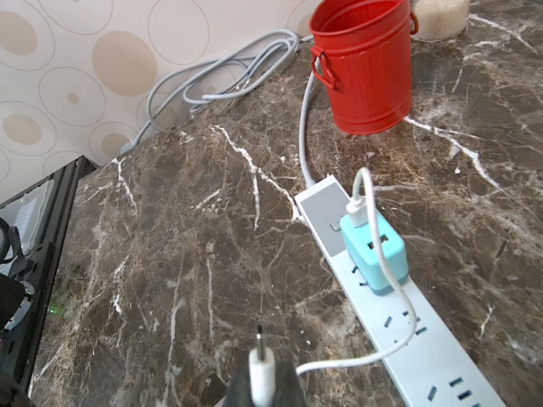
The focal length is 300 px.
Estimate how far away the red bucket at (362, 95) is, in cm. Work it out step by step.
True size ≈ 9.3 cm
Edges: (313, 58), (410, 52)
Size in the image = √((410 - 313)² + (58 - 52)²) = 97 px
Depth = focal length × true size / size in the image = 300 × 9.3 / 97 = 28.8 cm
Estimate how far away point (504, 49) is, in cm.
34.3
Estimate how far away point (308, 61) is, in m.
0.49
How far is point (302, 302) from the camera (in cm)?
26.2
